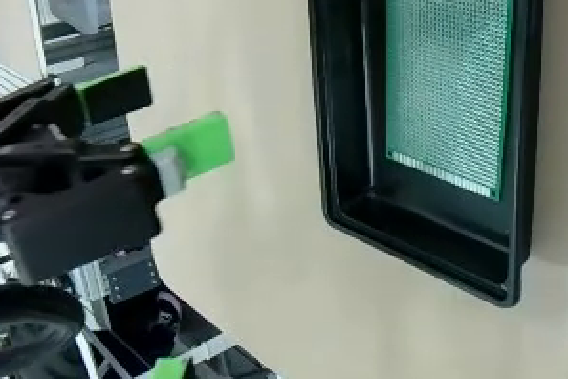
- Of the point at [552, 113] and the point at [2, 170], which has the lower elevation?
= point at [552, 113]
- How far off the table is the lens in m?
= 0.250
